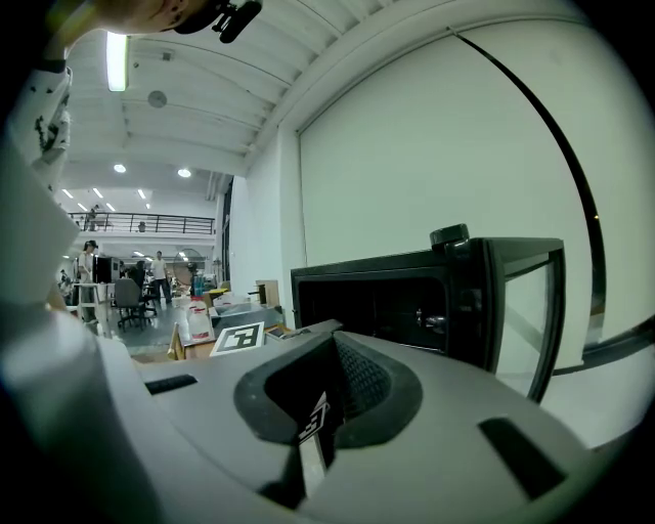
* **closest between the point at [254, 320] and the point at [380, 194]:** The point at [380, 194].
* **larger camera distance the open fridge at [409, 298] or the point at [205, 229]:** The point at [205, 229].
* **camera-to-point at [213, 320] distance:** 0.800 meters.
* **dist the point at [380, 194] to the open fridge at [409, 298]:** 0.609 meters.
* **the point at [428, 214] vs the point at [305, 254] nearer:** The point at [428, 214].
* **the point at [331, 179] distance to camera:** 1.099 meters.
